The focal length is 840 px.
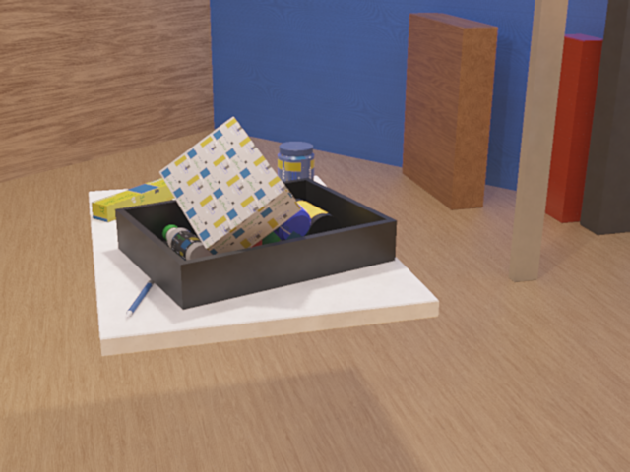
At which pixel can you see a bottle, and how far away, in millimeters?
(184, 243), 1428 millimeters

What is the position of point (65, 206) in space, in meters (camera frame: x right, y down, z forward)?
(-1.134, -0.136, 3.809)

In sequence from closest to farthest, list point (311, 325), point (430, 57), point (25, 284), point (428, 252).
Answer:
point (311, 325) → point (25, 284) → point (428, 252) → point (430, 57)

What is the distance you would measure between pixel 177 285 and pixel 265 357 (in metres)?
1.256

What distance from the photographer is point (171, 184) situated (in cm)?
140.5

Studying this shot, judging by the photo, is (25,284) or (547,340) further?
(25,284)

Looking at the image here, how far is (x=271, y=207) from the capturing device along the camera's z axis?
4.338ft

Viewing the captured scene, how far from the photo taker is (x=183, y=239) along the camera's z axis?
1.439 m

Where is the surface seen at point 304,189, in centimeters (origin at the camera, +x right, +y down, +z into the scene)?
(-2.1, -9.3, 167.4)

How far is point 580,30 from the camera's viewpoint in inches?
144.89

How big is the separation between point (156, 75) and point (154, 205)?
3.430 metres

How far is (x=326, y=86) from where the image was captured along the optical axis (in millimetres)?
4618

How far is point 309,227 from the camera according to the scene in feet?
4.815

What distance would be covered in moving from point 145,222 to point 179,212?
67mm

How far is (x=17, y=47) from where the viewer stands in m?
4.045

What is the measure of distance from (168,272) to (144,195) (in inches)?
17.67

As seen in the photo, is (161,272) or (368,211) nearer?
(161,272)

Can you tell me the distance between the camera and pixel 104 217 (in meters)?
1.642
